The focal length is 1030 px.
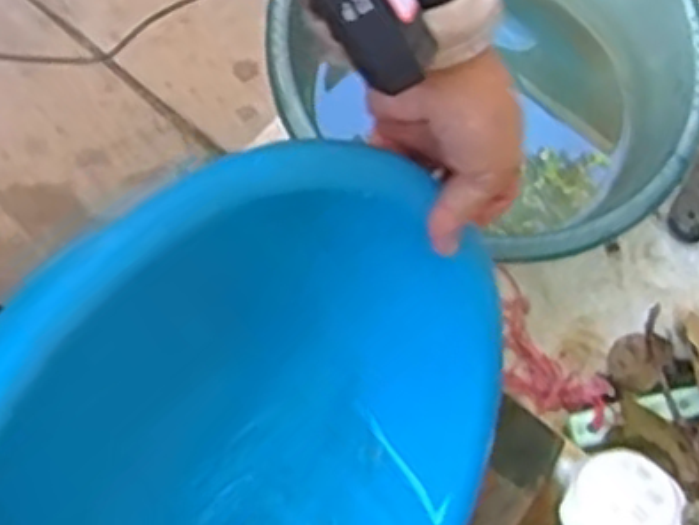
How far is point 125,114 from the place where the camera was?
47.20 inches

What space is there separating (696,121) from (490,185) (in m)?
0.317

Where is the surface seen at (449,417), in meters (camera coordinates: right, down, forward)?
(0.056, 0.085, 0.594)

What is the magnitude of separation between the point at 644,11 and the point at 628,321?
236mm

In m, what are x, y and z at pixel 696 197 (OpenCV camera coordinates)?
(0.265, -0.051, 0.787)

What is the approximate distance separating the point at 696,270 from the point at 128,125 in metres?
0.681

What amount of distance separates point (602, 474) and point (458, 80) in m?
0.171

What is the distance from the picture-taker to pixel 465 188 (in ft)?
1.554

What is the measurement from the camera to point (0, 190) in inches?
45.37

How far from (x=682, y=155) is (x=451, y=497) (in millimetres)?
290

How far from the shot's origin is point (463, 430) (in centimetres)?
59.3

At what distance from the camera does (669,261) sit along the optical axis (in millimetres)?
787

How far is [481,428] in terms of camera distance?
0.593m

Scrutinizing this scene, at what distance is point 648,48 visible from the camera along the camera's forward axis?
30.59 inches

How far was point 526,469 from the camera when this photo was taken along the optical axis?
2.238ft

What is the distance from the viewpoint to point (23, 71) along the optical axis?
1200mm

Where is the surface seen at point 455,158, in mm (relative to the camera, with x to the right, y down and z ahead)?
(47, -47, 458)
